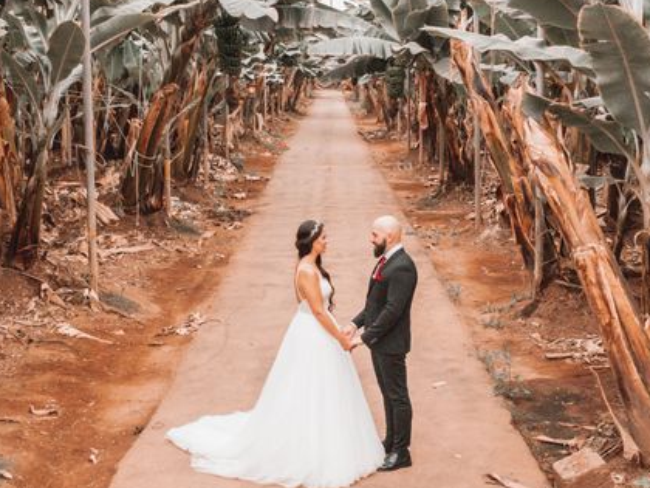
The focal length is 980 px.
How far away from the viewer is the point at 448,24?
1644 cm

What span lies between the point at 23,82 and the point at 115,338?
9.22 feet

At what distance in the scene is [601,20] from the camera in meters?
5.86

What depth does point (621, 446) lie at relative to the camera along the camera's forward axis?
633 cm

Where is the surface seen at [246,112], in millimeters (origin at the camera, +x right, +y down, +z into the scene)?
(-2651, -4467, 33179)

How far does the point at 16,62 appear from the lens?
9.99 m

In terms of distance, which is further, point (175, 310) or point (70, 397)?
point (175, 310)

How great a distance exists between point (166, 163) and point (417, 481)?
8.65 m

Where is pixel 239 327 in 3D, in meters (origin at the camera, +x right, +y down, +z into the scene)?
(-0.86, 0.84, 9.85)

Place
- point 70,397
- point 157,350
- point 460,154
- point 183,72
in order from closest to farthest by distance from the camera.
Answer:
point 70,397 < point 157,350 < point 183,72 < point 460,154

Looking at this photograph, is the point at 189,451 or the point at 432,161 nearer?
the point at 189,451

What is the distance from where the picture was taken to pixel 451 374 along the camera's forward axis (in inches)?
327

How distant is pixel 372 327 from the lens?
6.00 m

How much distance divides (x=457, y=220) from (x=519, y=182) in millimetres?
6223

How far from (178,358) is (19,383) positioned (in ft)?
5.08

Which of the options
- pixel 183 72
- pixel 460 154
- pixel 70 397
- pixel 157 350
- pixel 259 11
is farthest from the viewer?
pixel 460 154

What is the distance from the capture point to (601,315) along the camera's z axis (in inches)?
241

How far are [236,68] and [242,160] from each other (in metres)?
9.42

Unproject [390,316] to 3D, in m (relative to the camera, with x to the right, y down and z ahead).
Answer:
(0.40, 0.44, 5.96)

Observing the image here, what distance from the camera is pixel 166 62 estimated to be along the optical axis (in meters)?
16.8

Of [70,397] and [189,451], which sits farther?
[70,397]

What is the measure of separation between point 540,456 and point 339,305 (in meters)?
4.31

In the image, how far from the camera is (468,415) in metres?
7.27
